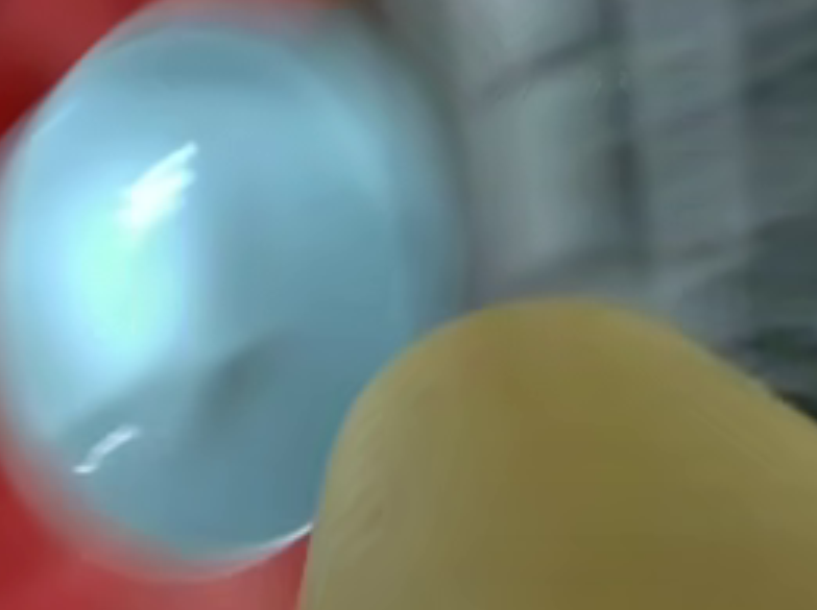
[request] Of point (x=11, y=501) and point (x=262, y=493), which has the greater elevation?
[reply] point (x=262, y=493)
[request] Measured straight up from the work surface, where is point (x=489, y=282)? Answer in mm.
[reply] 47
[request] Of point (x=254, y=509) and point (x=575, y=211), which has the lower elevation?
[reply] point (x=254, y=509)
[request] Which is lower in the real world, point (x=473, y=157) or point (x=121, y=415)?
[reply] point (x=121, y=415)
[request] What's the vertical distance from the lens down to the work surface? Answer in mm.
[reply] 220
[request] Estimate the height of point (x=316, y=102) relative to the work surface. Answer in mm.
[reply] 42
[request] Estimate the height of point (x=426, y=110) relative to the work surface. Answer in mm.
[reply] 36
